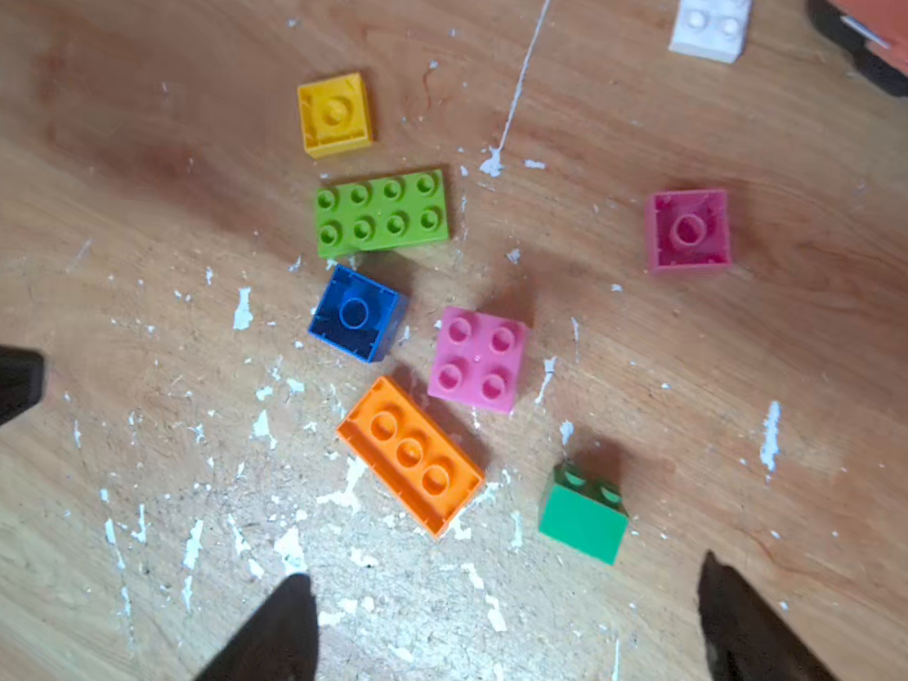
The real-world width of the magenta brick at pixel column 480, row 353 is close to 3.2 cm.
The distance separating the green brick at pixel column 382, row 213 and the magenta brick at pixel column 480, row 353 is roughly 9.5 cm.
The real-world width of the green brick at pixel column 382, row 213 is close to 3.2 cm.
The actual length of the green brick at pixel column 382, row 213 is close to 6.3 cm.
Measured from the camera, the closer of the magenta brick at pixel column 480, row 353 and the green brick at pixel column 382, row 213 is the magenta brick.
